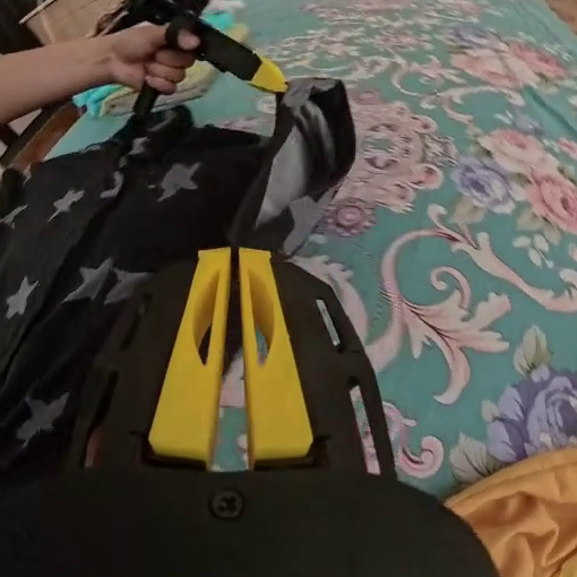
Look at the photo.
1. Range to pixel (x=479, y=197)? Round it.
The range from the camera to pixel (x=479, y=197) is 34 cm.
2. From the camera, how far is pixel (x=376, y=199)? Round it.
The camera sees pixel (x=376, y=199) at a depth of 36 cm.
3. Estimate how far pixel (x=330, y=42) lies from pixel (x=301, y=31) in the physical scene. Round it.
The vector from pixel (x=301, y=31) to pixel (x=330, y=42) has a length of 14 cm.
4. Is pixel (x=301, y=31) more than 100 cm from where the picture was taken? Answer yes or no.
No.
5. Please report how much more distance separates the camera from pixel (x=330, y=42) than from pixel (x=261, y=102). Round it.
With pixel (x=261, y=102) set to zero depth, pixel (x=330, y=42) sits at 8 cm.
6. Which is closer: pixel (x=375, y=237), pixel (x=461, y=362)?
Depth-wise, of pixel (x=375, y=237) and pixel (x=461, y=362), the nearer is pixel (x=461, y=362).
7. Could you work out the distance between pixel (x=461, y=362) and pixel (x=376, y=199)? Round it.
The actual distance between pixel (x=461, y=362) and pixel (x=376, y=199) is close to 20 cm.
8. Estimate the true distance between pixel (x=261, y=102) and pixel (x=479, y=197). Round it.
The direct distance between pixel (x=261, y=102) and pixel (x=479, y=197) works out to 39 cm.
